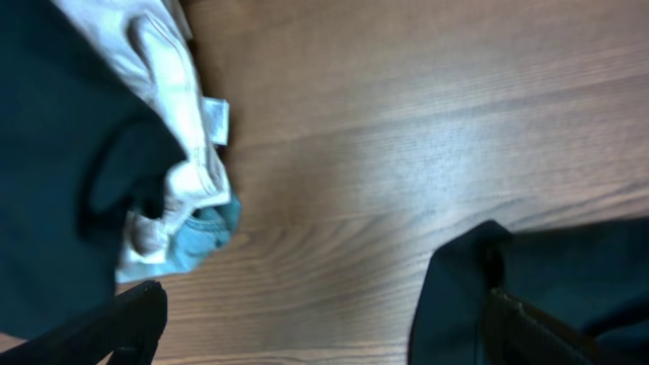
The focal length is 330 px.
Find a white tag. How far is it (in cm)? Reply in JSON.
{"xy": [215, 105], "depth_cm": 28.1}
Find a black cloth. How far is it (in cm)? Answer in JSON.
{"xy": [91, 150], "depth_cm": 21.0}
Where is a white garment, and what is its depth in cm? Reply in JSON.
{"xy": [129, 28], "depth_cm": 24.9}
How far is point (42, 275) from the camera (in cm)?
21.1
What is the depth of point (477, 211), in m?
0.31
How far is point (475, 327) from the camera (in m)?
0.30
